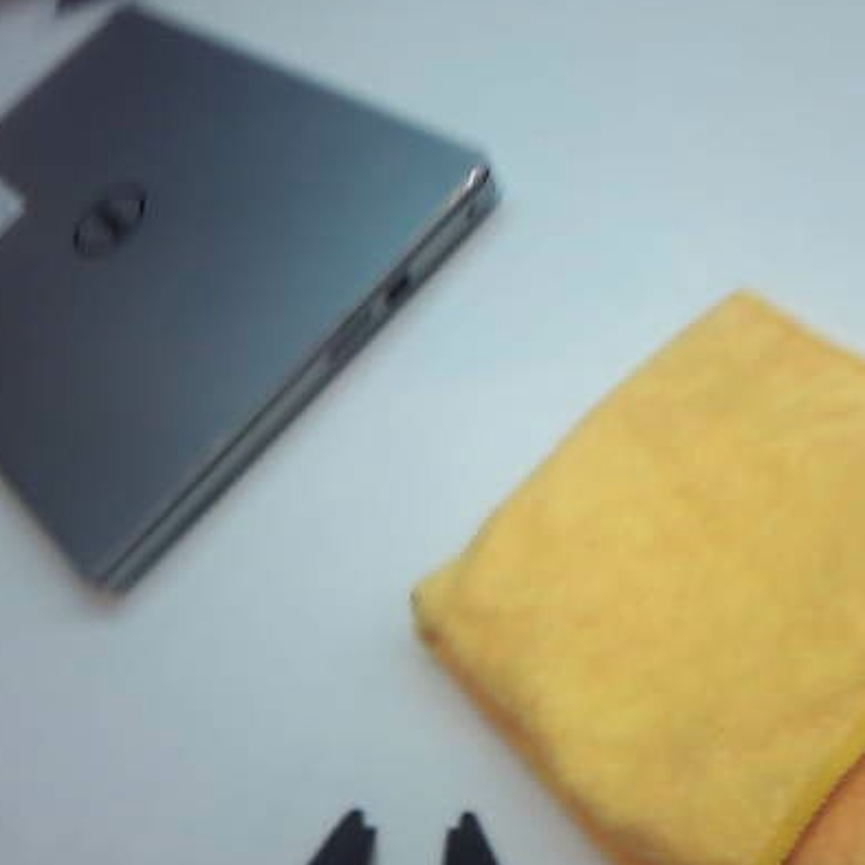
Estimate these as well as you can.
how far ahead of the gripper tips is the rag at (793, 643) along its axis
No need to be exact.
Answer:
14 cm more.
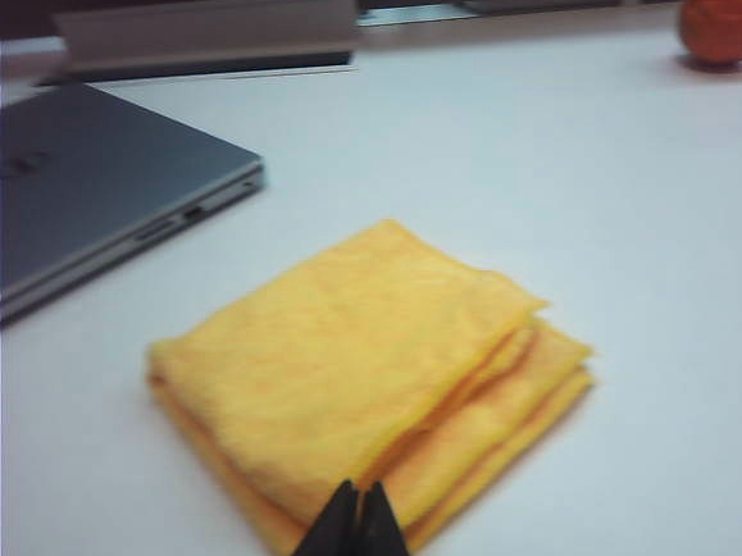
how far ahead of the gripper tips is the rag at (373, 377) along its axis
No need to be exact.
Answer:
12 cm more.
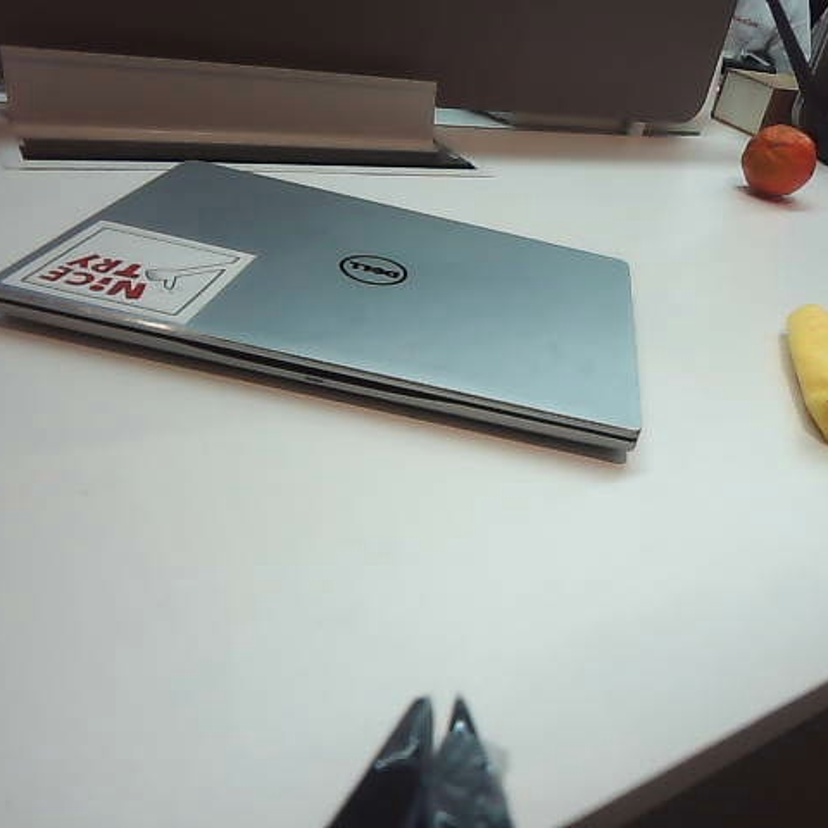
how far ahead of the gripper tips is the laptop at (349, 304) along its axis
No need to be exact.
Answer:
34 cm more.
